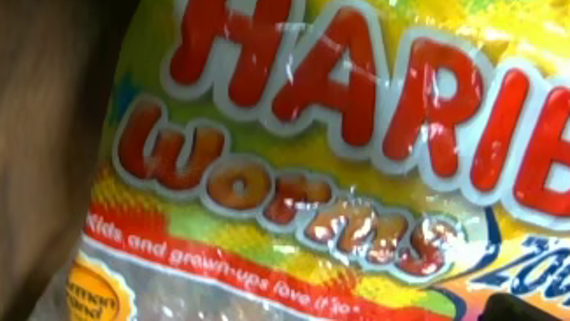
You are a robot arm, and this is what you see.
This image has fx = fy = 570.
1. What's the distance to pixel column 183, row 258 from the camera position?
about 0.114 metres
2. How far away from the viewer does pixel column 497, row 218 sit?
about 0.115 metres
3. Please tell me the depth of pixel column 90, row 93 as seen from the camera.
about 0.129 metres
